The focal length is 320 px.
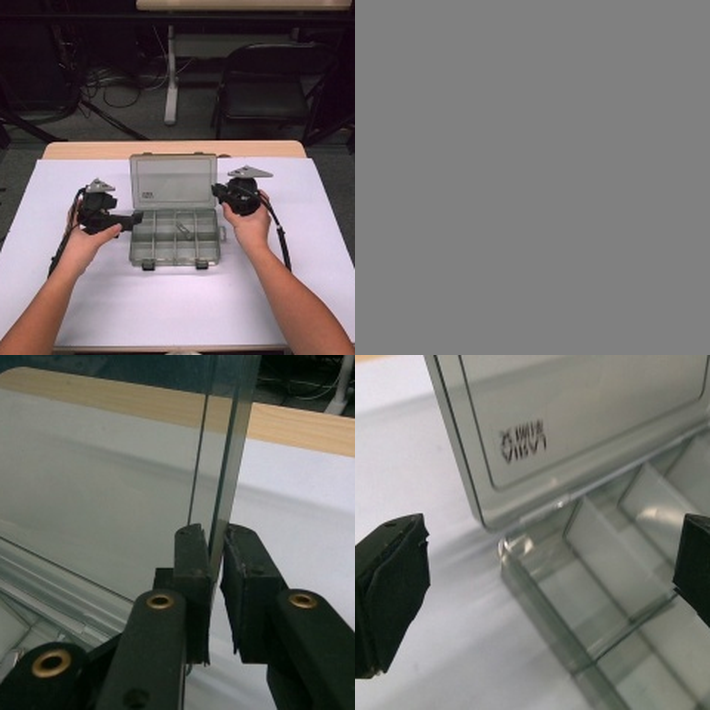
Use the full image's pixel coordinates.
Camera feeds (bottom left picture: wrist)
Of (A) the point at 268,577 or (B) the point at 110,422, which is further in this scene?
(B) the point at 110,422

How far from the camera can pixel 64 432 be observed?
128mm

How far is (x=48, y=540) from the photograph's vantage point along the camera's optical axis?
15.5cm

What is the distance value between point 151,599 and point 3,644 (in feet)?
0.42

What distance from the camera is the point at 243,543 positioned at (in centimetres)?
9.3

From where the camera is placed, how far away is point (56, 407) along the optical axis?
0.13m

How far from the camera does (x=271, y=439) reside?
0.986 ft

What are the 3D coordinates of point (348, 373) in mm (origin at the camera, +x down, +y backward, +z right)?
(-661, -1308, 711)

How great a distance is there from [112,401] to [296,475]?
0.533 ft

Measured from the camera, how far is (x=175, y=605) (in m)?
0.07

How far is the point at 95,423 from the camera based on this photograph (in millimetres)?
117

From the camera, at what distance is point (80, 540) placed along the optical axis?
0.14m

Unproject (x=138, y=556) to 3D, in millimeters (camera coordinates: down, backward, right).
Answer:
(10, -128, -15)

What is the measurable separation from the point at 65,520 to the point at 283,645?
10.9cm

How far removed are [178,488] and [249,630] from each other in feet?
0.16

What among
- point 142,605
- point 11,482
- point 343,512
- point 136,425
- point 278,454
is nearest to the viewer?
point 142,605

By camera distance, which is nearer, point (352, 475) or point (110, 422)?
point (110, 422)
